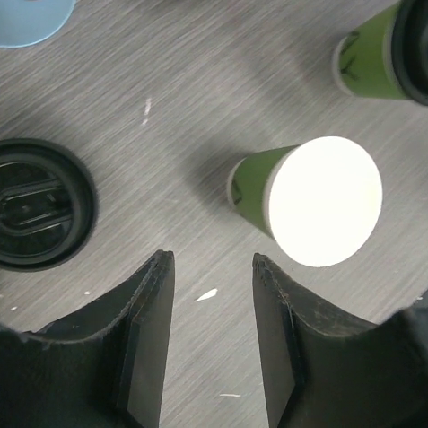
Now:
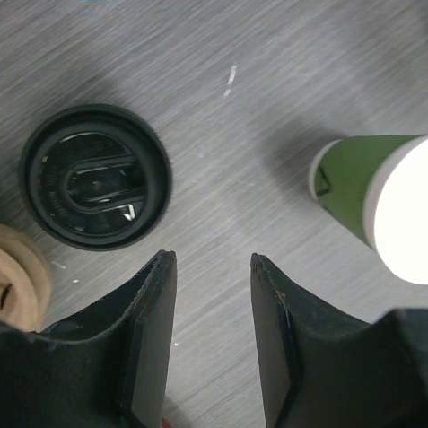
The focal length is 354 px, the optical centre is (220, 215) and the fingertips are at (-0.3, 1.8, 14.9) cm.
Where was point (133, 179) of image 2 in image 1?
[59, 202]
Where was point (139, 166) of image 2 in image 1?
[64, 189]
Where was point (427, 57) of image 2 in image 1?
[313, 84]
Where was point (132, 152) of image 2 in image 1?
[56, 176]
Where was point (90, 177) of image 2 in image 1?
[18, 202]
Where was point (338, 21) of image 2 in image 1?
[236, 58]
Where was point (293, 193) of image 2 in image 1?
[215, 206]
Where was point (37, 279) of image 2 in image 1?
out of view
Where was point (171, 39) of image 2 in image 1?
[89, 79]
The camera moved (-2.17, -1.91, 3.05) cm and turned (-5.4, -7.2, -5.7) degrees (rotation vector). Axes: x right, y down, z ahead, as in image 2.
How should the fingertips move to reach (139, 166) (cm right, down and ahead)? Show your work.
Same point in image 1: (64, 189)
Lens distortion: small
With the camera's turn undone = (64, 189) rotated by (5.4, 7.2, 5.7) degrees = (118, 144)
Parallax in y = 144 - 166 = -22 px
Pixels from centre = 144 - 215 = -71 px
Depth = (focal length × move down - pixels from centre × move ahead) / parallax = (354 × (-1.91) - (-71) × 3.05) / (-22) = (-676.14 - (-216.55)) / (-22) = -459.59 / (-22) = 20.9 cm
Right of the camera = (x - centre x) × depth / focal length = (139 - 220) × 20.9 / 354 = -4.8 cm
Down from the camera = (y - centre y) × depth / focal length = (166 - 215) × 20.9 / 354 = -2.9 cm
From the fingertips = (right, down, depth) - fingertips = (-4.8, -2.9, 20.9) - (-0.3, 1.8, 14.9) = (-4.5, -4.7, 6.0) cm
Is that point where the fingertips would close? no
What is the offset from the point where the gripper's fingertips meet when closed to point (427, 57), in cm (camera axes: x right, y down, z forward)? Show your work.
Same point in image 1: (313, 84)
Lens distortion: small
With the camera's turn undone = (313, 84) rotated by (5.4, 7.2, 5.7) degrees = (383, 51)
Parallax in x = 383 - 427 = -44 px
Pixels from centre = 383 - 220 = 163 px
Depth = (focal length × move right - pixels from centre × move ahead) / parallax = (354 × (-2.17) - 163 × 3.05) / (-44) = (-768.18 - 497.15) / (-44) = -1265.33 / (-44) = 28.8 cm
Right of the camera ≈ 17.1 cm
Down from the camera ≈ -13.0 cm
From the fingertips = (right, down, depth) - fingertips = (17.1, -13.0, 28.8) - (-0.3, 1.8, 14.9) = (17.4, -14.8, 13.9) cm
Is that point where the fingertips would close? no
